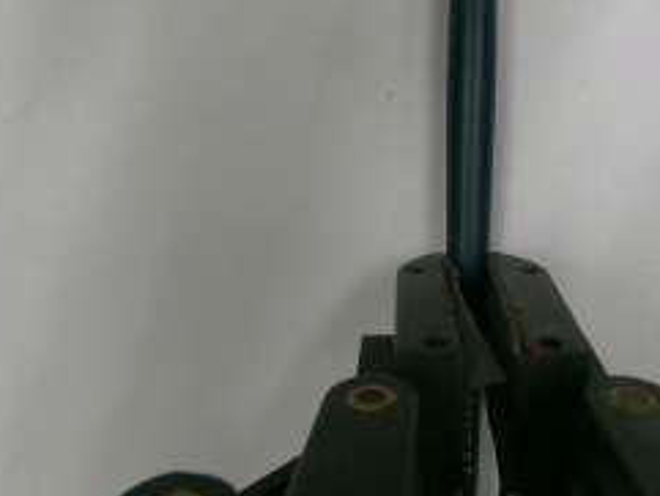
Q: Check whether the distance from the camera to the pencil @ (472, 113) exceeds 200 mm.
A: no
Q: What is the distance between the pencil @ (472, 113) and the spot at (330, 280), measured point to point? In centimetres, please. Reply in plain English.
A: The distance of the pencil @ (472, 113) from the spot at (330, 280) is about 3.9 cm.
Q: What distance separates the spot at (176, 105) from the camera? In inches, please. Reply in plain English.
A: The camera is separated from the spot at (176, 105) by 4.4 in.
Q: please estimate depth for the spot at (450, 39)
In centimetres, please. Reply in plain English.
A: From the lens, the spot at (450, 39) is about 9.9 cm away.
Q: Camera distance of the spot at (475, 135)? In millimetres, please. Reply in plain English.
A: Seen from the camera, the spot at (475, 135) lies at a depth of 97 mm.
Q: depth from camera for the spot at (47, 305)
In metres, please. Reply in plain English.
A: Seen from the camera, the spot at (47, 305) lies at a depth of 0.121 m.
